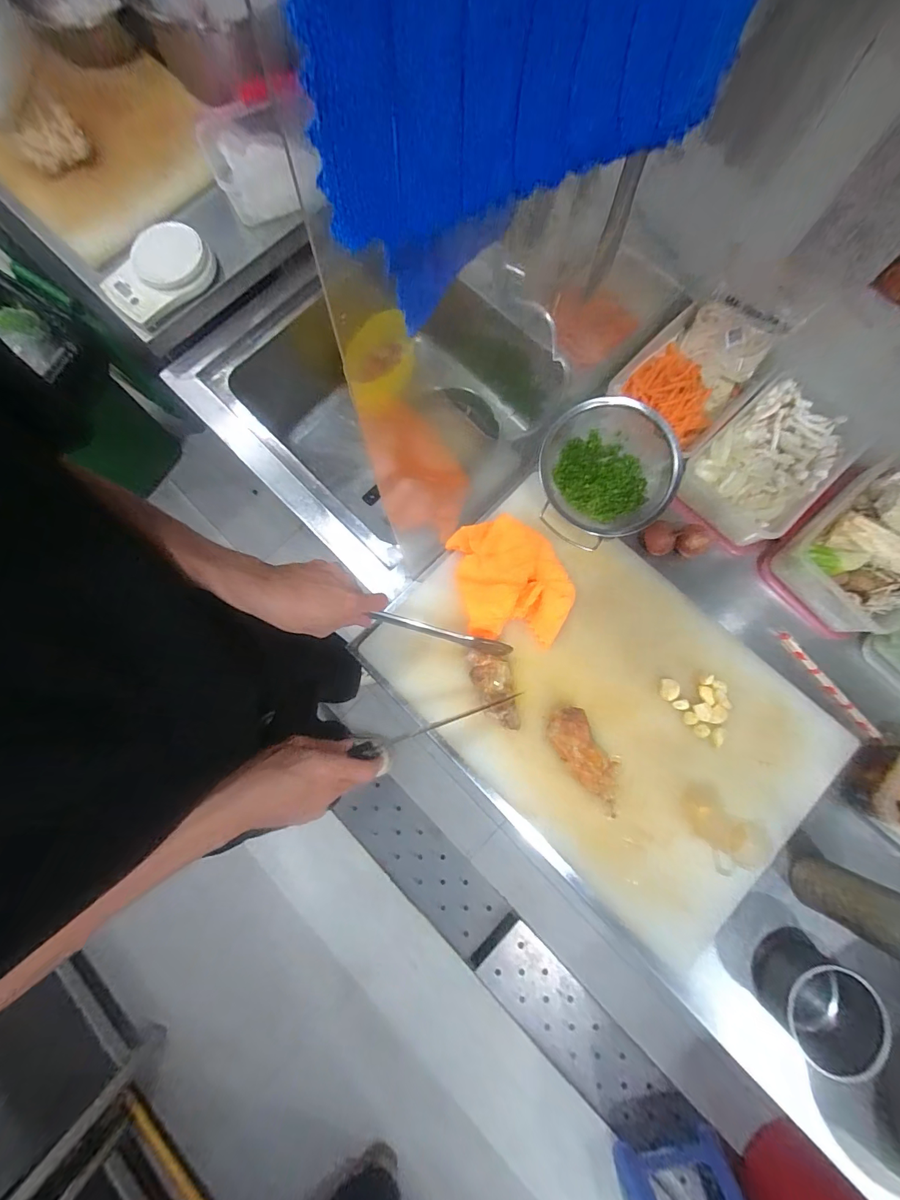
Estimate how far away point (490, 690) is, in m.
0.58
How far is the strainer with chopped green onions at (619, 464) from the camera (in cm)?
62.8
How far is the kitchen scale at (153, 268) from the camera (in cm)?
76.6
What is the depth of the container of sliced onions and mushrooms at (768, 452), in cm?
65.6
